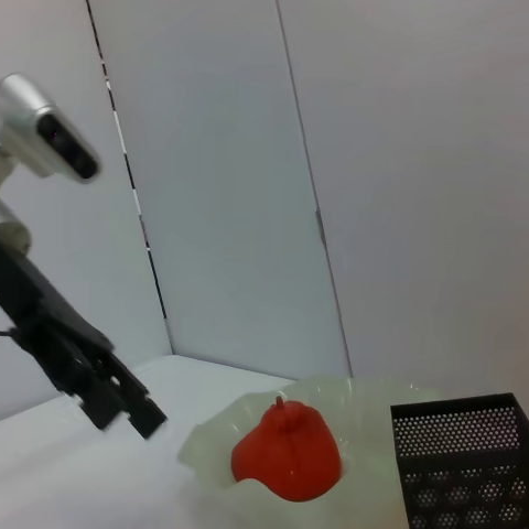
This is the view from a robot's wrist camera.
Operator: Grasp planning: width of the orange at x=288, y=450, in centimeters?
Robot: 7.9 centimeters, roughly.
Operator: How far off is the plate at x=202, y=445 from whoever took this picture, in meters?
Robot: 0.566 meters, roughly.
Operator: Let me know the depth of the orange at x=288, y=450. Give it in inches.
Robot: Its depth is about 20.9 inches.
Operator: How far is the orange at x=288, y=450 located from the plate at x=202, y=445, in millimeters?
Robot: Roughly 77 millimeters in a straight line.
